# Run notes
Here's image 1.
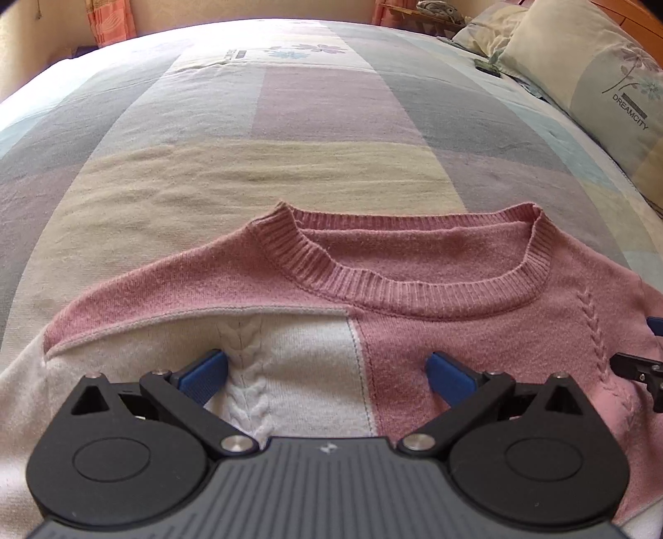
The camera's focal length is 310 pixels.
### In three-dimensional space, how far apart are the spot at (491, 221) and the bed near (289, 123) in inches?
Taking depth into account, the spot at (491, 221) and the bed near (289, 123) are 7.8 inches apart.

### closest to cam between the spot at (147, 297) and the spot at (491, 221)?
Measured from the camera, the closer of the spot at (147, 297) and the spot at (491, 221) is the spot at (147, 297).

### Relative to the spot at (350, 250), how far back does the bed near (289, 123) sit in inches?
The camera's distance to the bed near (289, 123) is greater than its distance to the spot at (350, 250) by 3.3 inches.

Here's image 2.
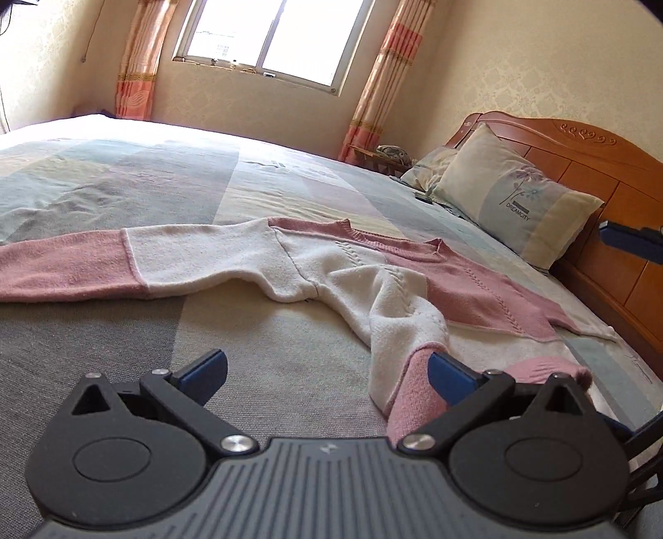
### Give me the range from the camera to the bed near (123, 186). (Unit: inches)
From where the picture was taken, the bed near (123, 186) is about 14.7 inches away.

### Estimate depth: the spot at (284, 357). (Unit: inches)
In camera coordinates, the spot at (284, 357) has a depth of 8.3 inches.

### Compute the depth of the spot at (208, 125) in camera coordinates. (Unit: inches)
From where the picture was taken, the spot at (208, 125) is about 80.0 inches away.

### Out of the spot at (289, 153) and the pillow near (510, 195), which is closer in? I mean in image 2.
Of the two, the spot at (289, 153) and the pillow near (510, 195), the one nearest the camera is the pillow near (510, 195).

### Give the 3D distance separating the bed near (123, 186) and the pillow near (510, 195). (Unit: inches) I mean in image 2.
Taking depth into account, the bed near (123, 186) and the pillow near (510, 195) are 42.9 inches apart.

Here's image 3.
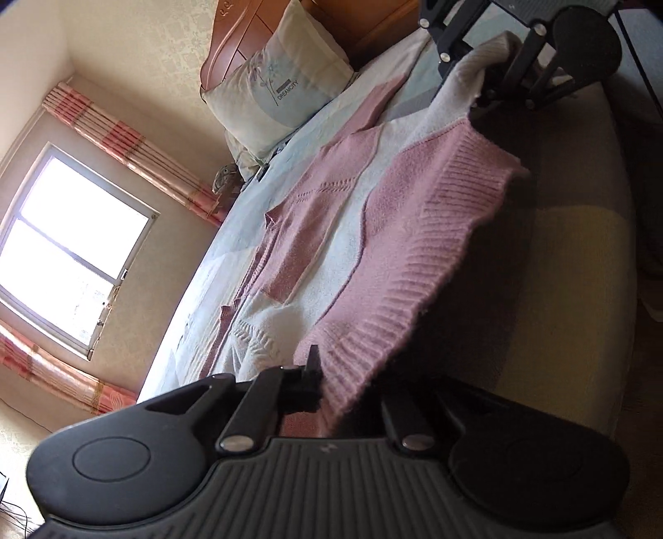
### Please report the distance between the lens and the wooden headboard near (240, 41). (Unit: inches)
The wooden headboard near (240, 41) lies at roughly 39.2 inches from the camera.

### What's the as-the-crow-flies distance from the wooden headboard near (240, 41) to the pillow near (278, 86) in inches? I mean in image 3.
A straight line from the wooden headboard near (240, 41) to the pillow near (278, 86) would be 19.2 inches long.

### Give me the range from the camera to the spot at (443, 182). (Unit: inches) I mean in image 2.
The camera sees the spot at (443, 182) at a depth of 47.8 inches.

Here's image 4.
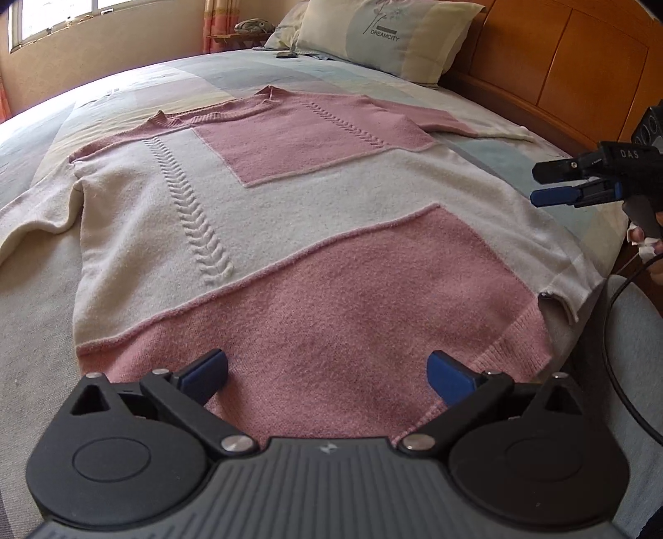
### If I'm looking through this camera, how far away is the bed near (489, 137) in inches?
The bed near (489, 137) is at a depth of 18.8 inches.

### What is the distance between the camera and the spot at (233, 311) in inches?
In camera coordinates, the spot at (233, 311) has a depth of 6.6 inches.

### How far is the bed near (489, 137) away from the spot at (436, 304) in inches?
The distance from the bed near (489, 137) to the spot at (436, 304) is 18.5 inches.

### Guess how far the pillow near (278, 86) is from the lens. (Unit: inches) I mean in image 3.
The scene depth at the pillow near (278, 86) is 33.0 inches.

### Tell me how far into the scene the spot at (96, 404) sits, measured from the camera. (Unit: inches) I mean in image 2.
The depth of the spot at (96, 404) is 2.8 inches.

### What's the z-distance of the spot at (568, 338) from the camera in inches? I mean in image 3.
The distance between the camera and the spot at (568, 338) comes out to 4.2 inches.

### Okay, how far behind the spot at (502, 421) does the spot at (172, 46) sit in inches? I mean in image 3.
The extra depth of the spot at (172, 46) over the spot at (502, 421) is 45.2 inches.

